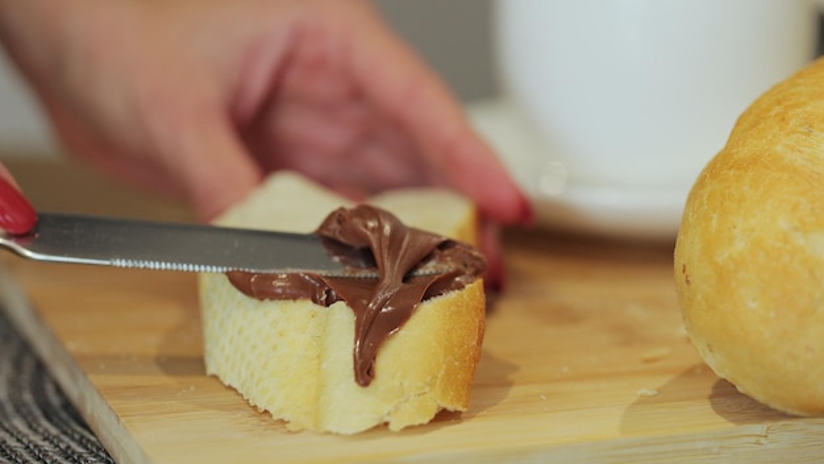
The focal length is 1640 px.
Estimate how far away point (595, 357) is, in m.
0.420
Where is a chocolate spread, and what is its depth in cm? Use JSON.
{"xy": [373, 294], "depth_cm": 37.8}
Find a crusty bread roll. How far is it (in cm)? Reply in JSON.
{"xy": [321, 336], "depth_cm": 38.2}
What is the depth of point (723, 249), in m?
0.360
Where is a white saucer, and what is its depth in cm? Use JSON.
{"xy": [570, 194], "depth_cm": 50.2}
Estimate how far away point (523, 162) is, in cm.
54.0
